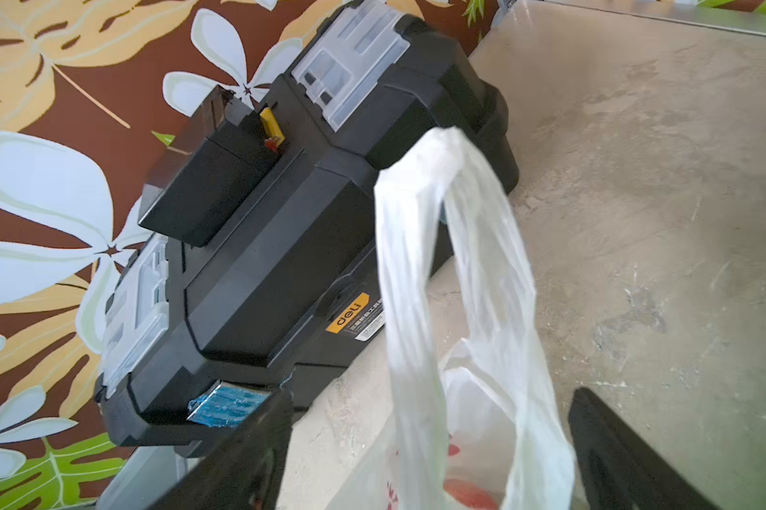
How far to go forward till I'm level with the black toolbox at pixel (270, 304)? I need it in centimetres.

13.2

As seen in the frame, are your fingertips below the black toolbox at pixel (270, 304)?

yes

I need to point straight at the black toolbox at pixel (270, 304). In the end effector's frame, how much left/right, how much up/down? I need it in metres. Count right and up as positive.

[-0.124, -0.074]

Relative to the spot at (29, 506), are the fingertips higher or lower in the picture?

higher

